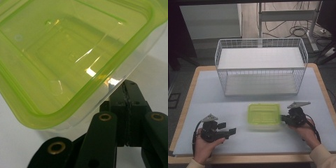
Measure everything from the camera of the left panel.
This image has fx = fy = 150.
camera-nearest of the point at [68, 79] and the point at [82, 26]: the point at [68, 79]
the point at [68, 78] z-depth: 15.6 cm
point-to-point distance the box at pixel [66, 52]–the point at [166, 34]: 10.6 cm
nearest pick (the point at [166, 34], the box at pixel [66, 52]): the point at [166, 34]
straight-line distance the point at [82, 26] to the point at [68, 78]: 7.0 cm
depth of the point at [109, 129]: 6.2 cm
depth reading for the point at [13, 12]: 24.2 cm
